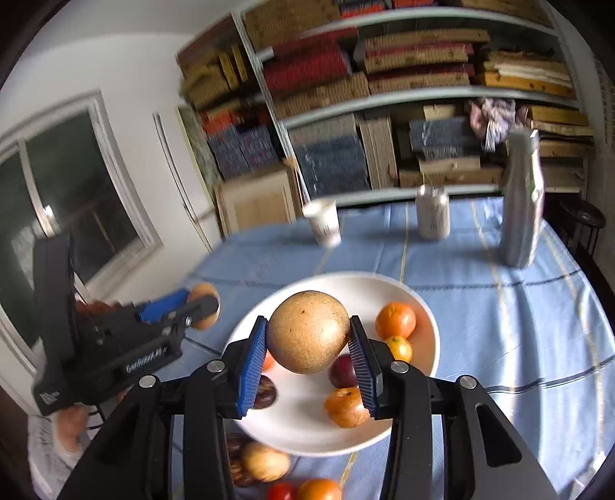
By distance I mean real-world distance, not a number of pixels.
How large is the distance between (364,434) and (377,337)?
129mm

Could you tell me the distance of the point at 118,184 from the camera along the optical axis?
1.025 metres

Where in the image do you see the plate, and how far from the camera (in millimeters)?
[346, 279], 348 millimeters

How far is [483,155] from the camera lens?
0.894 meters

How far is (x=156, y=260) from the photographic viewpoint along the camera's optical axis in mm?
1231

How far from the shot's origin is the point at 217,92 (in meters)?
1.203

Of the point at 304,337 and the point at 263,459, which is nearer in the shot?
the point at 304,337

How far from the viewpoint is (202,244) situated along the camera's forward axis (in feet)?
5.051

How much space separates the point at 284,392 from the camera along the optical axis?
245 mm

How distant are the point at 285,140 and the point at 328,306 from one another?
1.377m

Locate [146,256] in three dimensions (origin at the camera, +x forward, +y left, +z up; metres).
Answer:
(1.188, 0.980, 0.034)

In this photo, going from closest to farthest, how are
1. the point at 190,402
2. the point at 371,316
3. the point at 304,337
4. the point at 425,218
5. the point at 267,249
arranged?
1. the point at 190,402
2. the point at 304,337
3. the point at 371,316
4. the point at 425,218
5. the point at 267,249

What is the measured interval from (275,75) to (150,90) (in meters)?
0.933

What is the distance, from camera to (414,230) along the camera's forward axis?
0.451m

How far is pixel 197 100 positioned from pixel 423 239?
1723 mm

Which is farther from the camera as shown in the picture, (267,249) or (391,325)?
(267,249)

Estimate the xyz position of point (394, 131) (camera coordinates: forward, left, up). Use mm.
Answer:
(1121, -476, 730)

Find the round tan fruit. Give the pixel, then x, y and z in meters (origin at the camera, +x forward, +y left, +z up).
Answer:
[308, 335], at (0.107, 0.000, -0.034)

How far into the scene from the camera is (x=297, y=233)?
0.606 meters
